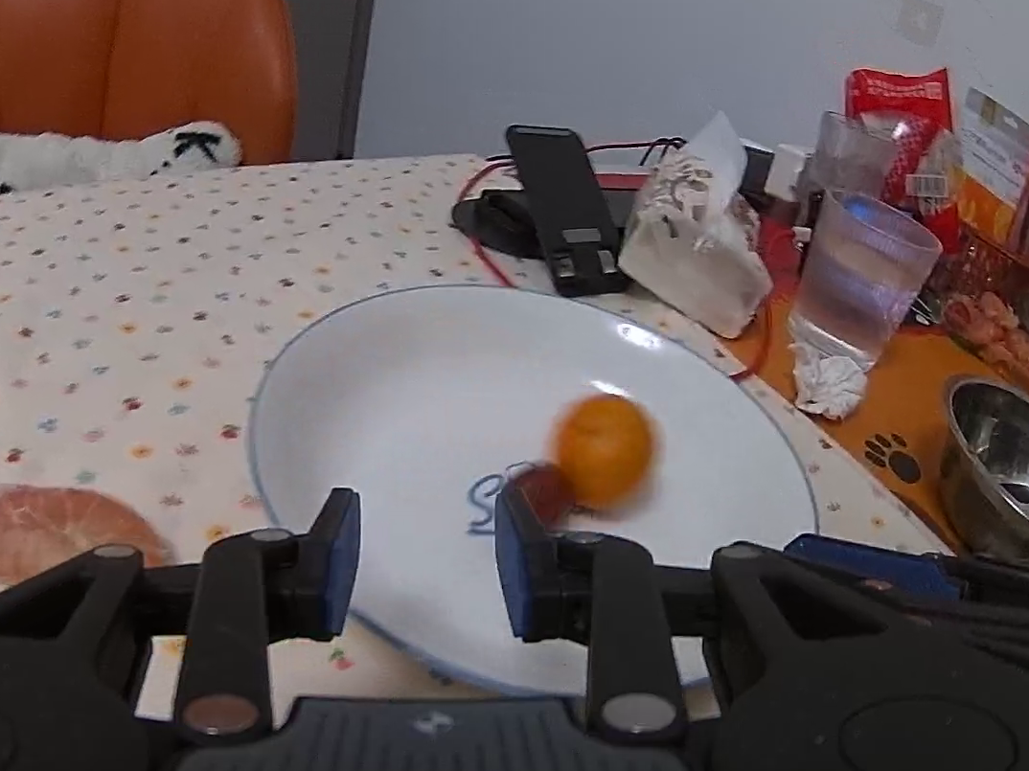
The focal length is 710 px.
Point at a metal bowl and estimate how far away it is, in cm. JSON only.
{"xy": [1004, 438], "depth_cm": 32.3}
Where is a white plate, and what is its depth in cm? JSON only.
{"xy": [408, 398], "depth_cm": 28.9}
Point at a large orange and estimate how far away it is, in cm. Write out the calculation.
Pixel: (605, 438)
Opposite edges: (580, 401), (632, 493)
Apparent span = √((632 − 580)² + (493 − 401)²) = 106 px
Actual span ≈ 3.8 cm
Distance = focal length × actual span / apparent span = 710 × 3.8 / 106 = 25.5 cm
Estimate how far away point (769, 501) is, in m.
0.243
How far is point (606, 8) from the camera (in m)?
1.043
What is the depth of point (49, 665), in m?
0.061
